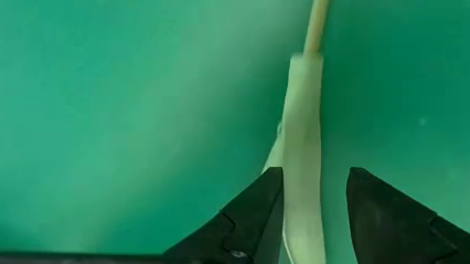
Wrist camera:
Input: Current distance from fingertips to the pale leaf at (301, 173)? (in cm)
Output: 2.0cm.
